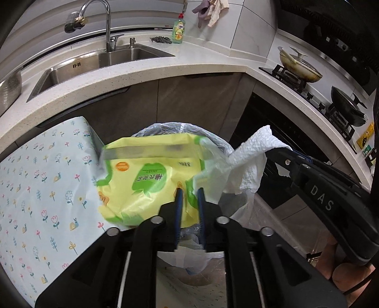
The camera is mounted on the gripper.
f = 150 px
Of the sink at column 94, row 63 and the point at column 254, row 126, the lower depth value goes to the sink at column 94, row 63.
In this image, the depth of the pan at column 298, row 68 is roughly 0.544 metres.
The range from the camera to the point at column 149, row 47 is 0.570 metres.
